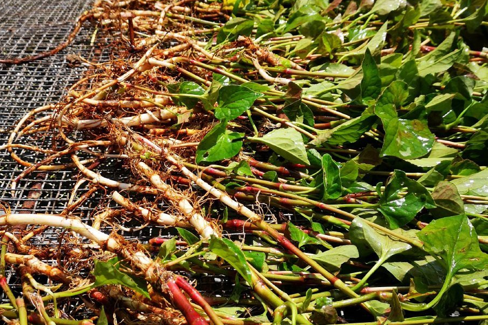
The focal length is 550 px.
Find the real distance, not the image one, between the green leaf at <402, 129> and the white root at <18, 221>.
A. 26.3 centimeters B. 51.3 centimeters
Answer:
A. 26.3 centimeters
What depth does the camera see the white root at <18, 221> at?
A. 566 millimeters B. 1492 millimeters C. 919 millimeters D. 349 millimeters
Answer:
D. 349 millimeters
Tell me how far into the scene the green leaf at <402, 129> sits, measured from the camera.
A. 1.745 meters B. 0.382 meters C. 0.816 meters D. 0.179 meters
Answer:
B. 0.382 meters
